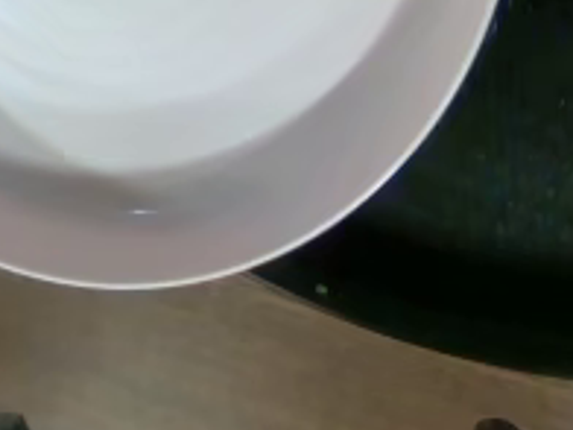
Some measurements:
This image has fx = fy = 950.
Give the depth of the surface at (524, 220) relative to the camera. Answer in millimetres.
Approx. 216 millimetres.
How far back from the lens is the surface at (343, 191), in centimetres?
Approx. 19.3 centimetres.
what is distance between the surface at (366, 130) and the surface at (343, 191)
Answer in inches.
Approx. 0.5 inches.
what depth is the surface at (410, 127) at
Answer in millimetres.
Approx. 185 millimetres.
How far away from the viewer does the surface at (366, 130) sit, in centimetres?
Approx. 19.6 centimetres.
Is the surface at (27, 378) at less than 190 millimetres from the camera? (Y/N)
N.
